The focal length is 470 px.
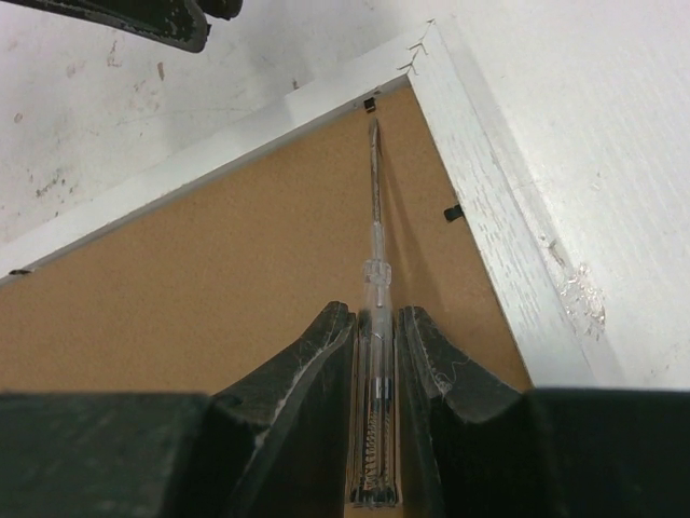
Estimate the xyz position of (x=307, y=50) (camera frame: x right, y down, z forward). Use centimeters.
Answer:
(-1.8, -10.2, 23.0)

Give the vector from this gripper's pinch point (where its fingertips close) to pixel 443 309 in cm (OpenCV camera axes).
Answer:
(2.4, -0.1, 1.0)

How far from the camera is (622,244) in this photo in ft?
0.52

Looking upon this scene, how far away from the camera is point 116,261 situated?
0.730ft

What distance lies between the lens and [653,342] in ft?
0.48

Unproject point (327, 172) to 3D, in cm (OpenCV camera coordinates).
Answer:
(-0.7, -3.5, 18.8)

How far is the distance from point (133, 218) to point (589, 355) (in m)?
0.20

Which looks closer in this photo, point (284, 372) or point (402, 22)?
point (284, 372)

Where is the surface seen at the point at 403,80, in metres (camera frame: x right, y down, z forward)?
(0.023, -0.069, 0.180)

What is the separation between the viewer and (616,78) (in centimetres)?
17.0

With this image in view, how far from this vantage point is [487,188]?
15.8 cm

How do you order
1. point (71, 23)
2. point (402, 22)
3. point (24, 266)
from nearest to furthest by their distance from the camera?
point (402, 22), point (24, 266), point (71, 23)

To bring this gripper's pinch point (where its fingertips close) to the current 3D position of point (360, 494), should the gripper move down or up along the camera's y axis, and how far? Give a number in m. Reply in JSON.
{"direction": "down", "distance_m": 0.038}

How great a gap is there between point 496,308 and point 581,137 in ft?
0.25

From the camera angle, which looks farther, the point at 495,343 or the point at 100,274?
the point at 100,274

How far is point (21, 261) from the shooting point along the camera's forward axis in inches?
9.56

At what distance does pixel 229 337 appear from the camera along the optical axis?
7.52 inches

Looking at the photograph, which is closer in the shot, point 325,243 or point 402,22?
point 325,243

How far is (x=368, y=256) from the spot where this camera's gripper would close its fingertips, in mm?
32

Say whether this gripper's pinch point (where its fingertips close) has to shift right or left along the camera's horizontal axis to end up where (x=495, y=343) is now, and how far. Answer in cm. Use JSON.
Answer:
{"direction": "right", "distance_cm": 4.0}

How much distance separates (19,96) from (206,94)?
149 mm

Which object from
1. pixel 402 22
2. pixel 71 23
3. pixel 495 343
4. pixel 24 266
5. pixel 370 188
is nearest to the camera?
pixel 495 343

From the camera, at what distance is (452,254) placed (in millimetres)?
162

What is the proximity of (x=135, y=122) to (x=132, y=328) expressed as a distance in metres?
0.12

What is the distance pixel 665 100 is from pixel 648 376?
0.10m

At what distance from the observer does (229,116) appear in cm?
24.1
